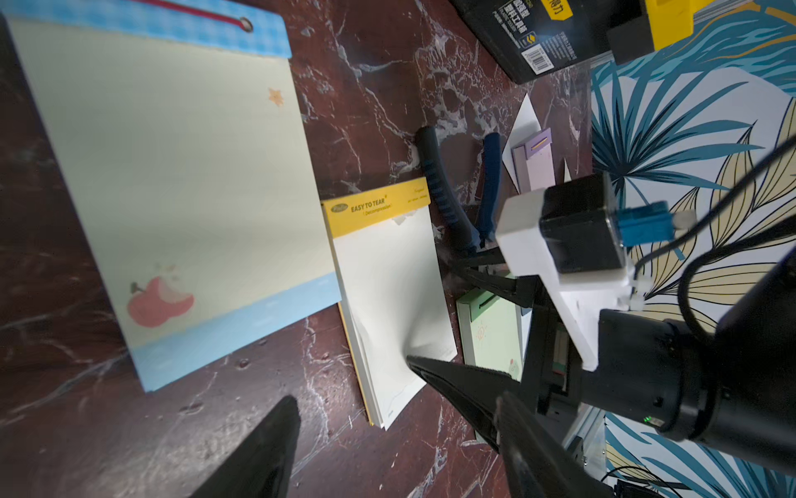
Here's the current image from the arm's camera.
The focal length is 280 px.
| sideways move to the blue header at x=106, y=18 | Left: 10 centimeters |
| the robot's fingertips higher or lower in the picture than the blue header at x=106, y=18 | Lower |
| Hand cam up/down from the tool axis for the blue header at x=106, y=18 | Up |
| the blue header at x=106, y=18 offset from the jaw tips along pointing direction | 6 centimeters |
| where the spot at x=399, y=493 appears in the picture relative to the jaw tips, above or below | Below |
